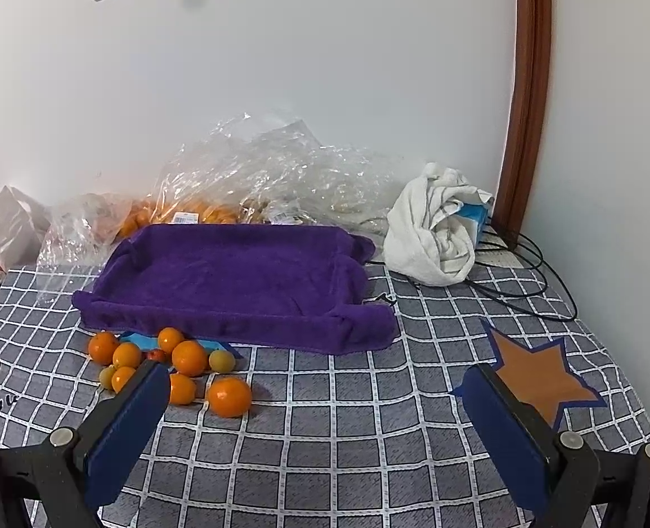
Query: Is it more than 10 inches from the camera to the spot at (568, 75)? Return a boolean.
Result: true
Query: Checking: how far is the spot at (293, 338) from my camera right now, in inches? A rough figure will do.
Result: Around 15 inches.
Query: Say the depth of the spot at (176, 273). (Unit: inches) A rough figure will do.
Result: Roughly 19 inches from the viewpoint.
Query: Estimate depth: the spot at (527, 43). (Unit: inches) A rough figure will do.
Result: The depth is 19 inches.
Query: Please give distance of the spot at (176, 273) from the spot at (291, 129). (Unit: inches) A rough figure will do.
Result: Somewhere around 13 inches.
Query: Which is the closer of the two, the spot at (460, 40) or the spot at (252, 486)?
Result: The spot at (252, 486) is closer.
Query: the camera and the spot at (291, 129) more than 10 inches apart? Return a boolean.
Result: true
